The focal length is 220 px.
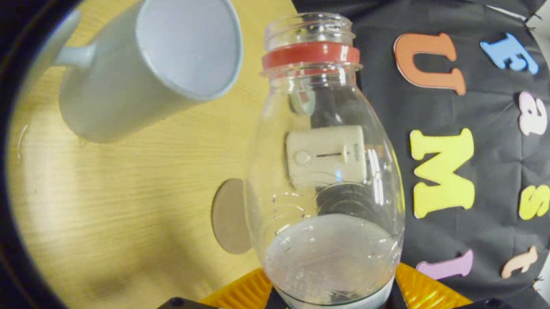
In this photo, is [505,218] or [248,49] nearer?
[248,49]

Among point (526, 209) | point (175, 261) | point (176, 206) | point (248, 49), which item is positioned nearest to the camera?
point (175, 261)

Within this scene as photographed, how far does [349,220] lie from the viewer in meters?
0.070

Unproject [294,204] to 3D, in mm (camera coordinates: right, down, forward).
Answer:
(6, 19, 74)

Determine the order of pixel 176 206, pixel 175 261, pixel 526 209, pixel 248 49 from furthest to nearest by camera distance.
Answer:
pixel 526 209, pixel 248 49, pixel 176 206, pixel 175 261

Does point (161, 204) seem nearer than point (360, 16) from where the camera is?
Yes

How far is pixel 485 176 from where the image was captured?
60.1 cm

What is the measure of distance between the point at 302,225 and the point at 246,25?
48.3 centimetres

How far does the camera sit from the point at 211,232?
25.1 cm

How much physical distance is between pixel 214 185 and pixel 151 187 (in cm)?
9.8

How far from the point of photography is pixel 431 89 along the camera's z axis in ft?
2.246

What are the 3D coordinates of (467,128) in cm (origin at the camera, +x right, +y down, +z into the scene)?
(72.9, -14.4, 63.7)

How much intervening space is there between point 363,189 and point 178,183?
0.688 ft

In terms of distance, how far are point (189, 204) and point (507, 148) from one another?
1.120m

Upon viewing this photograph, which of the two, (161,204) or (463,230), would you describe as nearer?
(161,204)

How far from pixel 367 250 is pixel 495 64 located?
1.244m

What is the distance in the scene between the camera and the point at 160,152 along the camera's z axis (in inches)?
8.43

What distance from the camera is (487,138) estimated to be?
608mm

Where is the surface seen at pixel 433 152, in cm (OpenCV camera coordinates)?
(56.5, -2.2, 66.9)

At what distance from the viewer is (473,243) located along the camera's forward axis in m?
0.585

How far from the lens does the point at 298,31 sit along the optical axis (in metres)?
0.072

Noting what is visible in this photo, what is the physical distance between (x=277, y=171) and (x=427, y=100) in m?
0.863

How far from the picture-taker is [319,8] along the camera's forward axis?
82.6 cm
